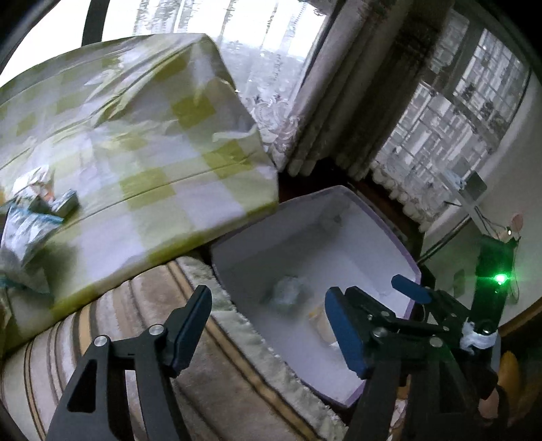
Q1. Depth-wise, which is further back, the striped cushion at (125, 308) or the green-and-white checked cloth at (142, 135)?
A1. The green-and-white checked cloth

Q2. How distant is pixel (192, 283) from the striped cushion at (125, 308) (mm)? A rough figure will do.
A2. Approx. 58 mm

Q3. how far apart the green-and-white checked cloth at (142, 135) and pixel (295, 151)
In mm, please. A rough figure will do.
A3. Approx. 977 mm

